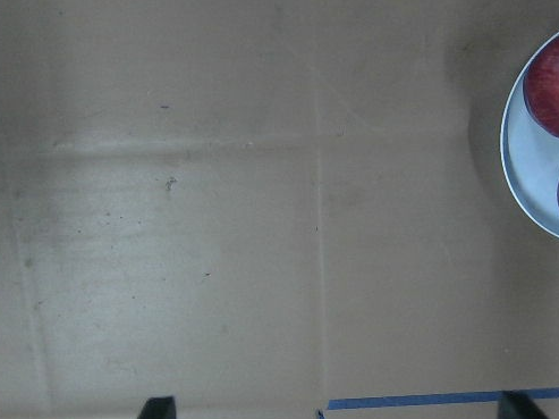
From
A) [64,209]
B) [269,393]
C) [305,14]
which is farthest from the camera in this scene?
[269,393]

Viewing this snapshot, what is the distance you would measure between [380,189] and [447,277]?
3.82 inches

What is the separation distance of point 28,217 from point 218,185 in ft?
0.513

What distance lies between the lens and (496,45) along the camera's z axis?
1.329ft

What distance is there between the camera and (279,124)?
41.8cm

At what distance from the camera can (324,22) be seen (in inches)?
15.85

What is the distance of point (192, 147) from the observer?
422 millimetres

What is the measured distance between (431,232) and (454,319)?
8.2 cm

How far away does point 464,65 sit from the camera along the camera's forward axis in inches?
16.07

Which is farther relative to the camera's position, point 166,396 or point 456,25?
point 166,396

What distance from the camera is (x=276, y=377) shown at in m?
0.461

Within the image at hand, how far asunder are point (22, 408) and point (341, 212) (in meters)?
0.329

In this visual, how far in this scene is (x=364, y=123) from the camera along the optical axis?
0.417 m

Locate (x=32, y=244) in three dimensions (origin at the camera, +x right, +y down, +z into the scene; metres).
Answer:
(-0.203, 0.029, 0.437)

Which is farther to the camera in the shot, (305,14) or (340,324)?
(340,324)

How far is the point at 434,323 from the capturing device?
451 mm

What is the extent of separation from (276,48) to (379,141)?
0.355ft

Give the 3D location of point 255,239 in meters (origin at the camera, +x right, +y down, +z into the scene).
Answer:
(-0.020, 0.024, 0.436)

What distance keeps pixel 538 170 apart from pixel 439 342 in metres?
0.166

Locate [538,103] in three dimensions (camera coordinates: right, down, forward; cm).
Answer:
(18.2, -7.4, 36.8)

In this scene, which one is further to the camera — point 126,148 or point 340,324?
point 340,324

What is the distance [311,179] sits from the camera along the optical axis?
426 millimetres

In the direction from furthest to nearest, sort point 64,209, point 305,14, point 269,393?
point 269,393, point 64,209, point 305,14
